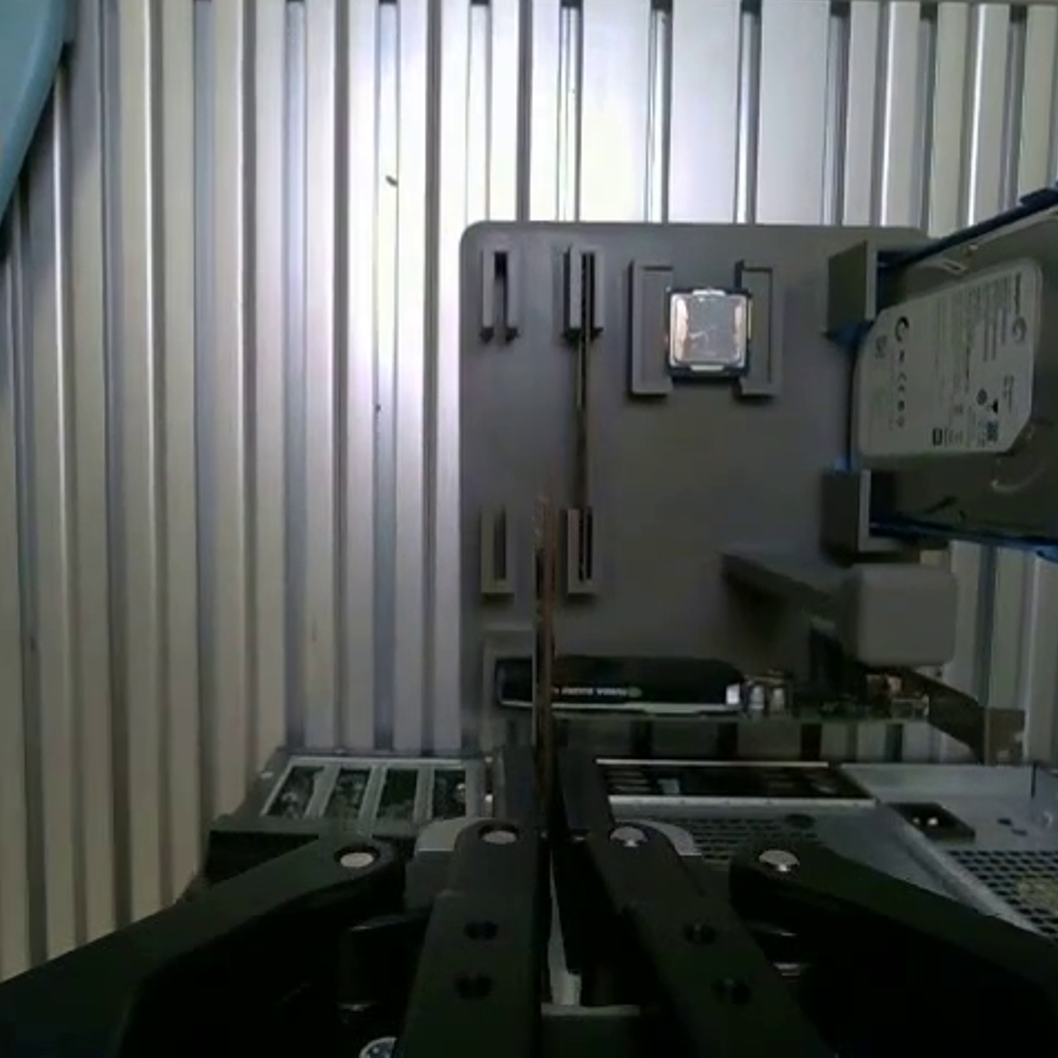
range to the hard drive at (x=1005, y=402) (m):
0.281
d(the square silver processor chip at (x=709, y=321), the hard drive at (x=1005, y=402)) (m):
0.125
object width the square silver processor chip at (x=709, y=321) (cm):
3.4
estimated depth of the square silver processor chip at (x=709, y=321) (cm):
37.0
